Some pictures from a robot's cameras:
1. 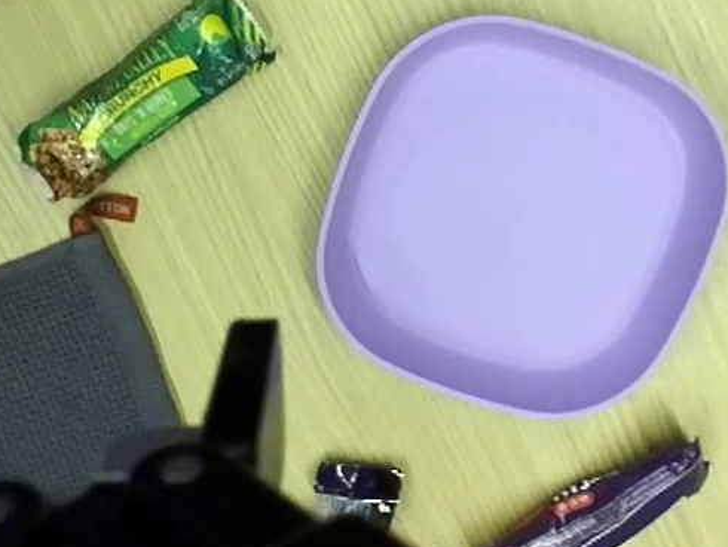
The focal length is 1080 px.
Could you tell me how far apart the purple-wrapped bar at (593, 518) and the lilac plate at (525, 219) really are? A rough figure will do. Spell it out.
Six inches
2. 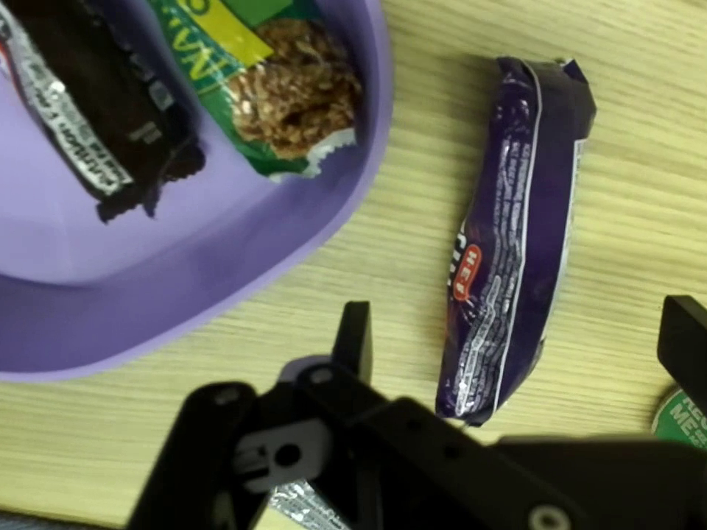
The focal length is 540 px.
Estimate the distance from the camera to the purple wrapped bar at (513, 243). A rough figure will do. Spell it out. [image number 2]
Six inches
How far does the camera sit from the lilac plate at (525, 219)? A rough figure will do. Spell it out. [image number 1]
Twenty-two inches
